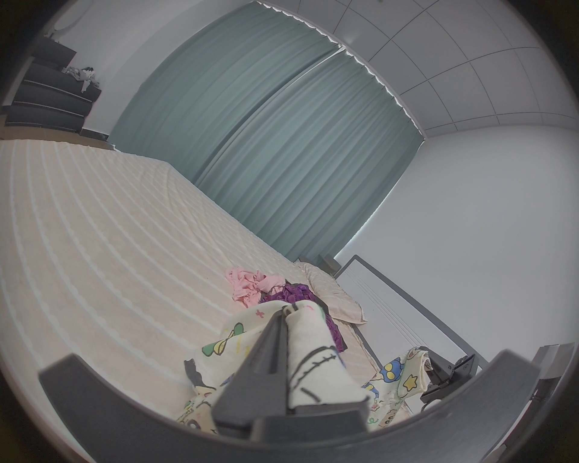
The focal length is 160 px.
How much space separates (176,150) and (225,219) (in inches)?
43.74

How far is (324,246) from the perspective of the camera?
1860 mm

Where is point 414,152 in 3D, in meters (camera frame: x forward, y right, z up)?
(1.680, 1.760, 1.098)

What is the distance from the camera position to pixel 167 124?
49.06 inches

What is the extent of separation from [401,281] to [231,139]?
1.948 metres

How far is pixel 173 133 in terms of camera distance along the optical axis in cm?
129.3

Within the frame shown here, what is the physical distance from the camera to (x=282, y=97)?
133.0cm

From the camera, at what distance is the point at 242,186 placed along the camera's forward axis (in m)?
1.536

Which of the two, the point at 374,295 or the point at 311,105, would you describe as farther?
the point at 311,105

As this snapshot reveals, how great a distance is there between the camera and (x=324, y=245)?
1858mm

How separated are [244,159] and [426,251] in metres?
1.808

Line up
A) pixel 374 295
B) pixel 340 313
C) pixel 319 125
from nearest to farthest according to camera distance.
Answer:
pixel 340 313
pixel 374 295
pixel 319 125

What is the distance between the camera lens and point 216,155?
4.570 ft

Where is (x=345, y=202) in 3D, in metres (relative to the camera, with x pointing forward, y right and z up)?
(1.736, 0.652, 0.337)

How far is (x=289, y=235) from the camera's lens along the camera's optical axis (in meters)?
1.741

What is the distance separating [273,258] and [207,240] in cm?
57.8

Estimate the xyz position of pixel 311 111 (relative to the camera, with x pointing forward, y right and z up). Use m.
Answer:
(1.417, 0.249, 1.287)

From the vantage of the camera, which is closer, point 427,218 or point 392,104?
point 427,218

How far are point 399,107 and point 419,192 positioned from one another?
131.3cm

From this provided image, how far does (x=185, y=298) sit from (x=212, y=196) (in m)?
1.386

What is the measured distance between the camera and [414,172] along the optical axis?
1.530 m

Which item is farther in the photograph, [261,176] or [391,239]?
[261,176]

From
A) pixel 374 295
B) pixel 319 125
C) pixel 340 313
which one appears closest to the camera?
pixel 340 313
